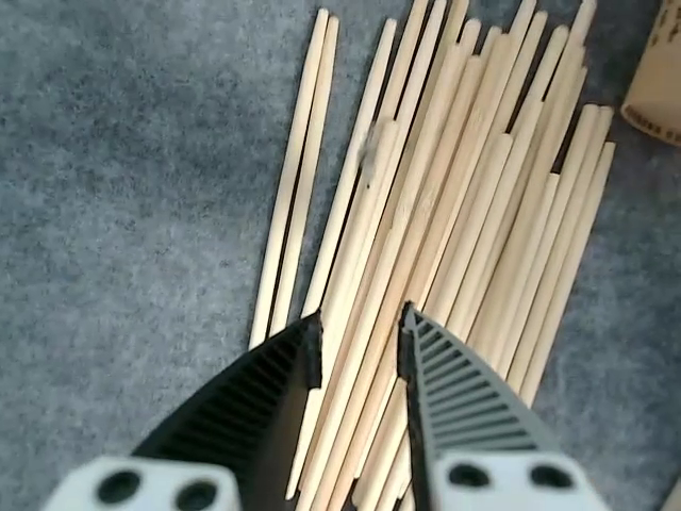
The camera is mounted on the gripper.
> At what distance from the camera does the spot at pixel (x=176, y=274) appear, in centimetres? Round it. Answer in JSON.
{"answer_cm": 18}
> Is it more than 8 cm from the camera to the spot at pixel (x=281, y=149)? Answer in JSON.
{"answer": true}
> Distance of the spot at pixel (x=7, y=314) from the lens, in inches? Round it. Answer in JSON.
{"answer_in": 7}
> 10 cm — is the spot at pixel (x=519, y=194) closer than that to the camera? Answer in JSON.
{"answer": false}
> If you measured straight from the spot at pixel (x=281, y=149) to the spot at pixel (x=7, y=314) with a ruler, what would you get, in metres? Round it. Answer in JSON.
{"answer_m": 0.12}
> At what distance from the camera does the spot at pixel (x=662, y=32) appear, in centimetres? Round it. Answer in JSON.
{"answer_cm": 14}
